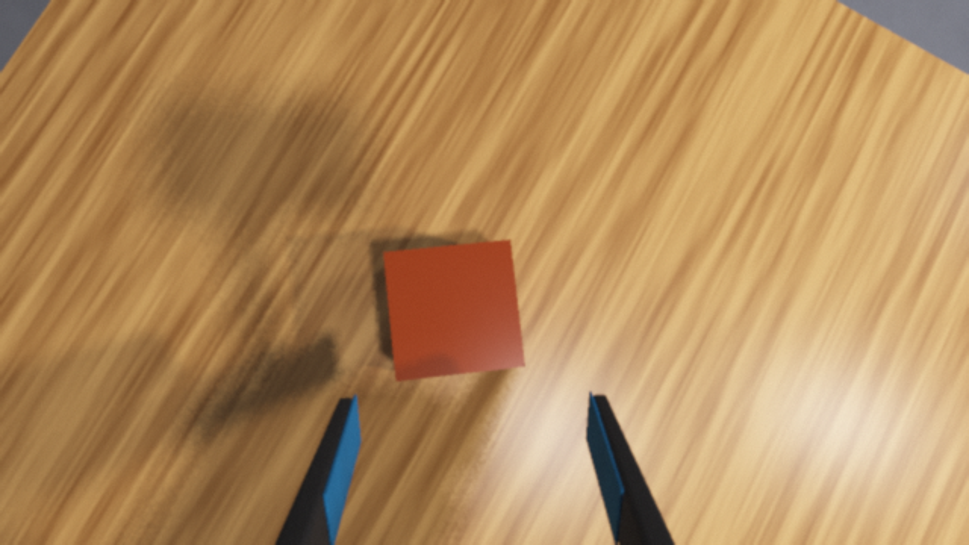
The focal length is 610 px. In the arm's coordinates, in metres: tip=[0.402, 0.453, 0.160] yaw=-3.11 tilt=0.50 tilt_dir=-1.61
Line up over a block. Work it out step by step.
Block: pixel (453, 309)
Going straight down, the gripper lands at: (465, 389)
Error right in the picture ≈ -0.005 m
Error up in the picture ≈ 0.031 m
Picture right, in the arm's axes = (cos(yaw), sin(yaw)) = (cos(-3.11), sin(-3.11)) = (-1.000, -0.032)
Picture up, in the arm's axes = (-sin(yaw), cos(yaw)) = (0.032, -1.000)
Move = error right × picture right + error up × picture up = -0.005 × (-1.000, -0.032) + 0.031 × (0.032, -1.000) = (0.006, -0.031) m
New position = tip + move = (0.402, 0.453) + (0.006, -0.031) = (0.408, 0.422) m
Length of the move = √(0.006² + (-0.031)²) = 0.032 m
Lined up before moving (within 0.02 m)? 0.032 ≥ 0.02, so no
